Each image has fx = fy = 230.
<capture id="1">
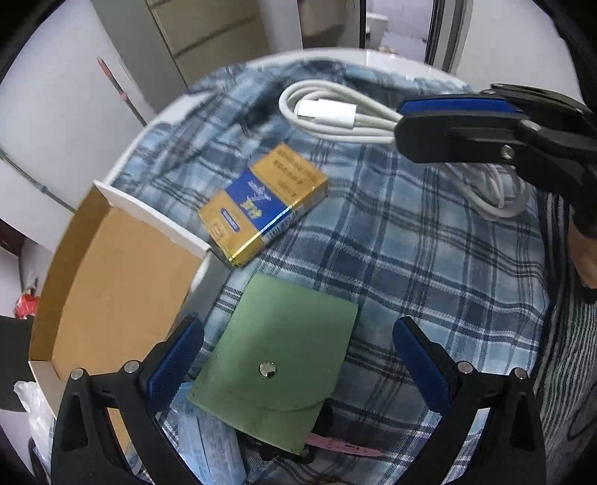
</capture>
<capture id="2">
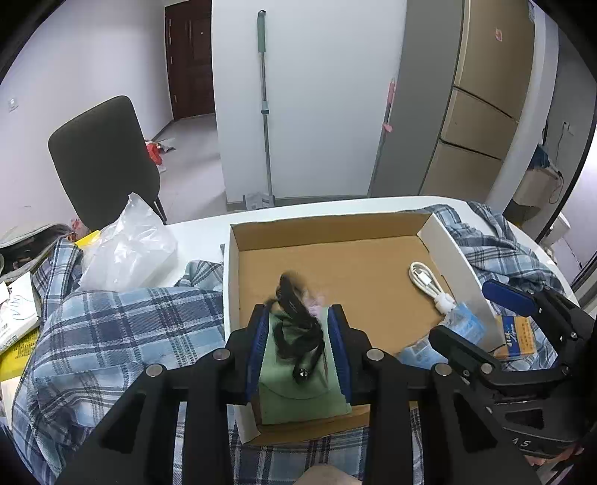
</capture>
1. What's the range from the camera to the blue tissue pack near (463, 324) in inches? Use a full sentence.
Along the camera's viewing axis, the blue tissue pack near (463, 324) is 5.9 inches out.
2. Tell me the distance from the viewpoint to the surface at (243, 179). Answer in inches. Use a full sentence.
The distance from the camera to the surface at (243, 179) comes out to 50.6 inches.
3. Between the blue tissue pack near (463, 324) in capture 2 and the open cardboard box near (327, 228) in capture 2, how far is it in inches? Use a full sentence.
The straight-line distance between the open cardboard box near (327, 228) in capture 2 and the blue tissue pack near (463, 324) in capture 2 is 6.4 inches.
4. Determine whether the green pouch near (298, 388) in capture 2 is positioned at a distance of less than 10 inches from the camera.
yes
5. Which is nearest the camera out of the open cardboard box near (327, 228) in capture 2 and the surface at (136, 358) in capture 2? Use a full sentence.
Between the surface at (136, 358) in capture 2 and the open cardboard box near (327, 228) in capture 2, the nearer to the camera turns out to be the surface at (136, 358) in capture 2.
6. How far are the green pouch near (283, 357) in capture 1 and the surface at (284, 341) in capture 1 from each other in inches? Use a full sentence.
The estimated distance from the surface at (284, 341) in capture 1 to the green pouch near (283, 357) in capture 1 is 0.4 inches.
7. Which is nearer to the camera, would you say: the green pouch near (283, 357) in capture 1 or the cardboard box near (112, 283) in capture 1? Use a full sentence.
In the depth comparison of the green pouch near (283, 357) in capture 1 and the cardboard box near (112, 283) in capture 1, the closer one is the green pouch.
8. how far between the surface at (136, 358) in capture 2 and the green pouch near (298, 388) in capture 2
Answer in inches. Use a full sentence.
The real-world distance between the surface at (136, 358) in capture 2 and the green pouch near (298, 388) in capture 2 is approximately 4.9 inches.
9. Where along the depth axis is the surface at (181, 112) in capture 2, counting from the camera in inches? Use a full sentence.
Seen from the camera, the surface at (181, 112) in capture 2 lies at a depth of 114.0 inches.
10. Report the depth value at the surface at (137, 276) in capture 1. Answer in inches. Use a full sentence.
The depth of the surface at (137, 276) in capture 1 is 6.7 inches.
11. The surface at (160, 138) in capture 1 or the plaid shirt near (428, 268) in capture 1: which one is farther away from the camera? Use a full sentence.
Between the surface at (160, 138) in capture 1 and the plaid shirt near (428, 268) in capture 1, the one lying at greater depth is the surface at (160, 138) in capture 1.
